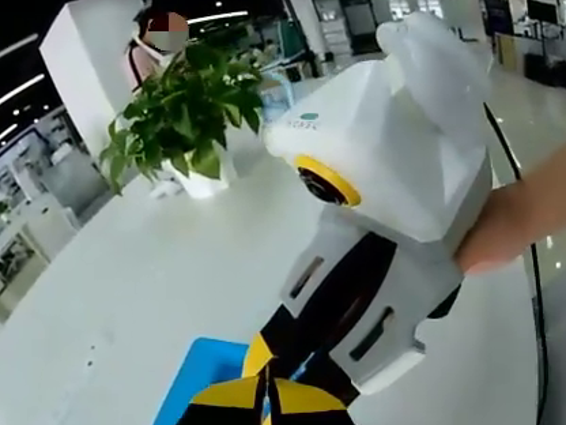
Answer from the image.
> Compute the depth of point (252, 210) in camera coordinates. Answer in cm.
55.2
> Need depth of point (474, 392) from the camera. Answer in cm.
18.5
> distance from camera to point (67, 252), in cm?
73.4
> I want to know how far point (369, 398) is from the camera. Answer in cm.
22.2
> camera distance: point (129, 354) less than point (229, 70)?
Yes.
